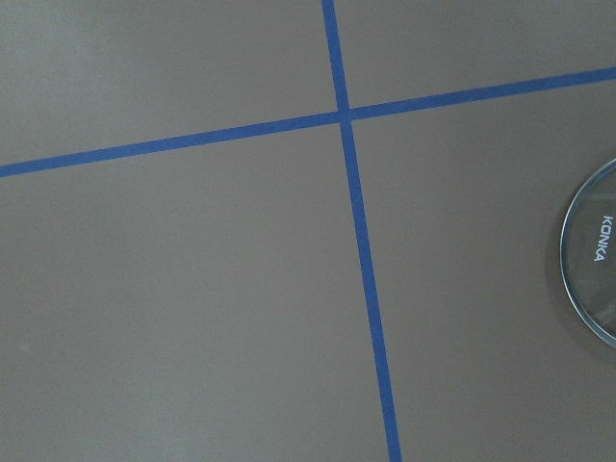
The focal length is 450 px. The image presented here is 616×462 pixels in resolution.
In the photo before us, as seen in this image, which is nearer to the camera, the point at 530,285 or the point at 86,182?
the point at 530,285

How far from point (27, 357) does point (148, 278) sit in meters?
0.133

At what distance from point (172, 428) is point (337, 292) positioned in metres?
0.187

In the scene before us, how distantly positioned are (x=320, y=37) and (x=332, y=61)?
2.4 cm

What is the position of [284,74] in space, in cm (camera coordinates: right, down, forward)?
(-2.0, -13.6, 38.5)

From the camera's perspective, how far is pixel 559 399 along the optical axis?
36.7cm

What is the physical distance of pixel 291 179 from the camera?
15.11 inches

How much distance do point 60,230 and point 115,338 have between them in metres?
0.108

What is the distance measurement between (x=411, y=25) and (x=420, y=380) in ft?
0.984

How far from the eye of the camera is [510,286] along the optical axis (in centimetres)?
37.1

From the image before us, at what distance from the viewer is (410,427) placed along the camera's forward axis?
1.232 ft

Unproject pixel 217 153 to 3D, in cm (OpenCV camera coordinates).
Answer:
(-7.9, -6.9, 38.8)

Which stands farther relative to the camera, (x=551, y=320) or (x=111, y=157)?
(x=111, y=157)

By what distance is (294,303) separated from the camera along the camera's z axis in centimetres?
38.3

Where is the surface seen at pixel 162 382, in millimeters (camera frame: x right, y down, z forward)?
(-127, 131, 390)

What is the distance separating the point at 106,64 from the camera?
1.297 ft

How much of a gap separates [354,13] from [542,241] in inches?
9.76

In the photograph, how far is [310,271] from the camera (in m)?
0.382

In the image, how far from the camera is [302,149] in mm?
383

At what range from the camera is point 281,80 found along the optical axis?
0.385 m
